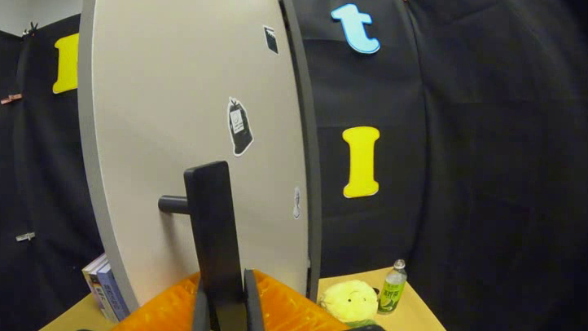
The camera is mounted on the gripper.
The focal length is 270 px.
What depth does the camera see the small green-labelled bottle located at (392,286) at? around 67 centimetres
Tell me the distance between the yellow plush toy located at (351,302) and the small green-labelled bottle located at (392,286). around 13 centimetres
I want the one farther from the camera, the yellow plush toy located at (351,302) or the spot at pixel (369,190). the spot at pixel (369,190)
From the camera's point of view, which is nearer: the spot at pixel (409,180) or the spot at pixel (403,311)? the spot at pixel (403,311)
